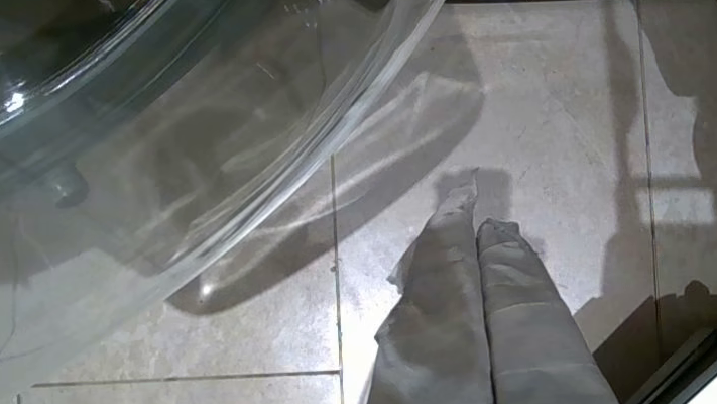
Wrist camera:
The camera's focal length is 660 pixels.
The spot at pixel (150, 382) is at a depth of 67 cm.
Taking depth into account, the spot at pixel (150, 382) and the spot at pixel (637, 112) are 57 cm apart.
From the lens, the spot at pixel (716, 251) is about 65 cm away.
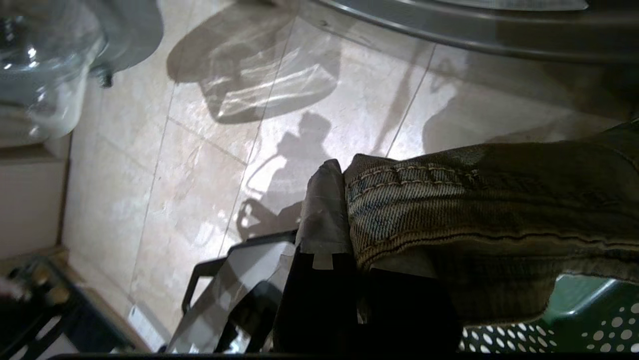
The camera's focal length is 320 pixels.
The spot at pixel (561, 84) is at a depth of 52 cm.
Taking depth into account, the spot at pixel (550, 51) and the spot at pixel (104, 41) are 54 cm apart.
From the lens, the spot at pixel (619, 105) is about 50 cm away.
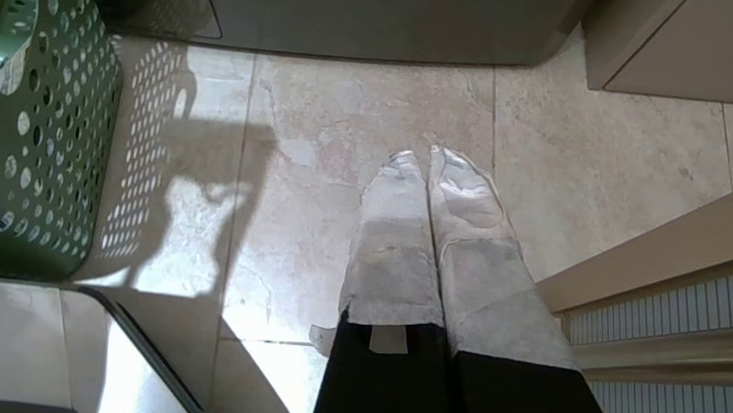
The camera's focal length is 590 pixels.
The spot at pixel (662, 14) is at a depth of 64 cm.
Taking depth into account, the spot at pixel (662, 14) and the spot at pixel (720, 255) are 39 cm apart.
From the lens, the spot at pixel (716, 255) is about 36 cm away.
